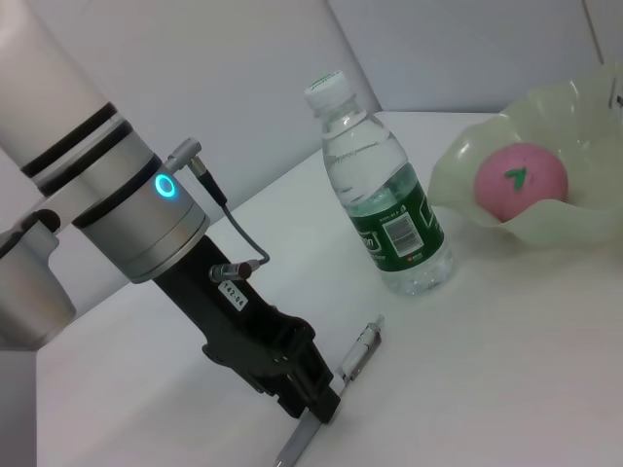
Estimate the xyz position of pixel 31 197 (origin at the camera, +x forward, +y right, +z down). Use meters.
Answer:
(0.750, -0.361, -0.047)

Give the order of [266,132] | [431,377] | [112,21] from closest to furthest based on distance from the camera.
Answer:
[431,377] < [112,21] < [266,132]

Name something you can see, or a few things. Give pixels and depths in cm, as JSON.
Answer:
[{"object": "pen", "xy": [352, 359], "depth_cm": 42.0}, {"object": "bottle", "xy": [386, 203], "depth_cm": 41.9}]

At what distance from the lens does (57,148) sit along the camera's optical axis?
279mm

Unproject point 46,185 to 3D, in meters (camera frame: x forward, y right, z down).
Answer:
(0.287, -0.131, -0.024)

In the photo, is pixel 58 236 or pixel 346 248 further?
pixel 58 236

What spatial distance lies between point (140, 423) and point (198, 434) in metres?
0.08

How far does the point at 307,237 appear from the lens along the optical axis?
653mm

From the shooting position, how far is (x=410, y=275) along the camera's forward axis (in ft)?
1.47

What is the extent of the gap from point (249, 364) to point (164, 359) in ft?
0.84

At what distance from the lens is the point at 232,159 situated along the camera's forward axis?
852 mm

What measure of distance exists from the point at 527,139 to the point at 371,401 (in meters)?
0.28

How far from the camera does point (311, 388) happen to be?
1.172ft

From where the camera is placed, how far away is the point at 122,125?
0.30 metres

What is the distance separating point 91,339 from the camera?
0.71 meters

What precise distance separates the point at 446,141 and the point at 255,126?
11.60 inches

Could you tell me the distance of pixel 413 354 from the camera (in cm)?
40.5

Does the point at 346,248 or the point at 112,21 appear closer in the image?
the point at 346,248
